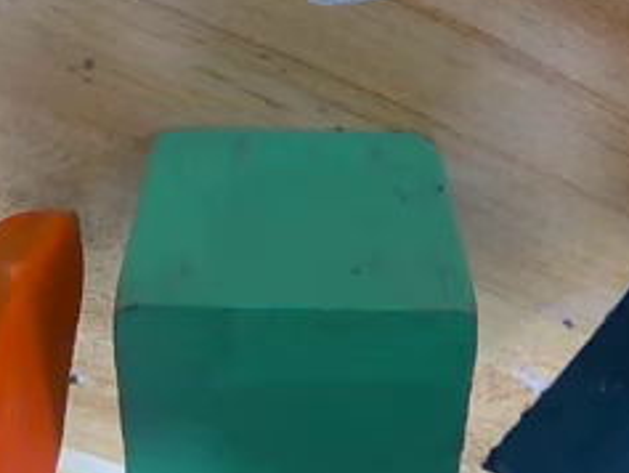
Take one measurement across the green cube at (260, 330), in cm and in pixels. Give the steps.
Physical span ≈ 3.9 cm
Endpoints: (115, 344), (474, 311)
Apparent span = √((474 − 115)² + (344 − 311)²) = 361 px
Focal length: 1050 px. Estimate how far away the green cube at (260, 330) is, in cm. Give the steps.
Depth = focal length × physical span / apparent span = 1050 × 3.9 / 361 = 11.3 cm
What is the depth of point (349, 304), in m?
0.112
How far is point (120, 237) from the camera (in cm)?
15.7
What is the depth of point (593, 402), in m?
0.174
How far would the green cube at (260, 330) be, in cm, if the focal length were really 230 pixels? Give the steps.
Depth = focal length × physical span / apparent span = 230 × 3.9 / 361 = 2.5 cm
